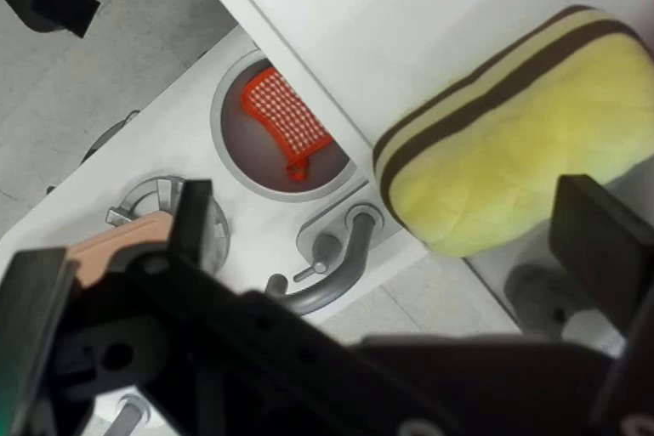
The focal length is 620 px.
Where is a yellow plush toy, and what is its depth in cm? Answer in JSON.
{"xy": [560, 108], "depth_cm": 17.2}
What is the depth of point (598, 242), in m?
0.140
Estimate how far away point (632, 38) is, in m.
0.171
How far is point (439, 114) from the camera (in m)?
0.193
